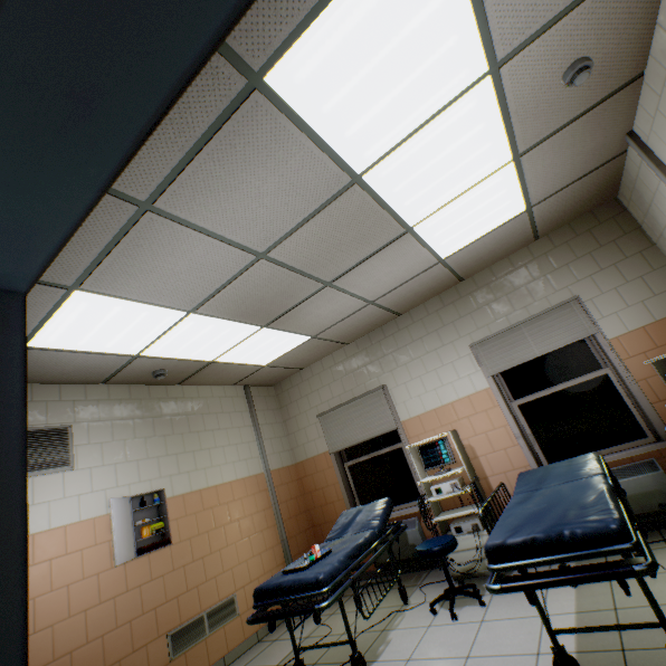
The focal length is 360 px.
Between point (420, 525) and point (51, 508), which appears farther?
point (420, 525)

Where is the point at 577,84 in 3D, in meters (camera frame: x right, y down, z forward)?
(1.57, -1.60, 2.32)

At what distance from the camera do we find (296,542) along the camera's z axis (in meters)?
5.48

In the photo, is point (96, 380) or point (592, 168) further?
point (96, 380)

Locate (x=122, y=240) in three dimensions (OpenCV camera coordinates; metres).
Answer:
(-1.41, -0.62, 2.35)

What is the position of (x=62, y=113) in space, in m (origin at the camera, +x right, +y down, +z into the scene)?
(-0.39, -0.32, 0.50)

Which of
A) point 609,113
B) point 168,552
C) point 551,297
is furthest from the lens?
point 551,297

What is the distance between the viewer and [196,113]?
1769 mm

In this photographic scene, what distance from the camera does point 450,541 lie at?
3.54 m

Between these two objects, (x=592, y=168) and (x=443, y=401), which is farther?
(x=443, y=401)

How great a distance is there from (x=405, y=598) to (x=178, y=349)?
368cm

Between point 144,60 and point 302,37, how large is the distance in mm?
1512

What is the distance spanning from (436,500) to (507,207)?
326 centimetres

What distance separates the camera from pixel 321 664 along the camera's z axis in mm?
3295

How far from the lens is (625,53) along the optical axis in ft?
7.62

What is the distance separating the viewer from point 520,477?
3.63 m

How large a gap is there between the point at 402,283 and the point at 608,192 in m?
2.43

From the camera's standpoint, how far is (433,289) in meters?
4.94

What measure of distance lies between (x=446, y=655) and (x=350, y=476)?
299 centimetres

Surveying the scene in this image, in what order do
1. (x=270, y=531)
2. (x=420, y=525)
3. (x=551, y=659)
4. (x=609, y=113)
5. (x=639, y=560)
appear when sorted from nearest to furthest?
(x=639, y=560)
(x=551, y=659)
(x=609, y=113)
(x=420, y=525)
(x=270, y=531)

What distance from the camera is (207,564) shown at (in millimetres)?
4269

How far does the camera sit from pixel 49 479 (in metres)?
3.44

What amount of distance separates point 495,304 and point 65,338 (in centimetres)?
483
